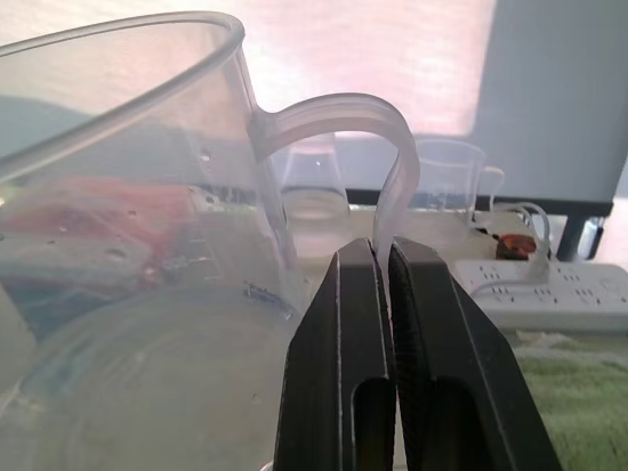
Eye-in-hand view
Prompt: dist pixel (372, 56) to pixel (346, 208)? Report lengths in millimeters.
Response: 286 mm

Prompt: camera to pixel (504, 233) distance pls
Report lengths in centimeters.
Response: 52.4 cm

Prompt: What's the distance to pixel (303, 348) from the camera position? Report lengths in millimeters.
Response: 65 mm

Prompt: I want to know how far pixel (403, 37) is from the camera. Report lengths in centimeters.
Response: 65.3 cm

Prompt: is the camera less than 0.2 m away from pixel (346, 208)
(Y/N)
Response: N

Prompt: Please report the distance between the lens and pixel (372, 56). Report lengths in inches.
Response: 26.3 in

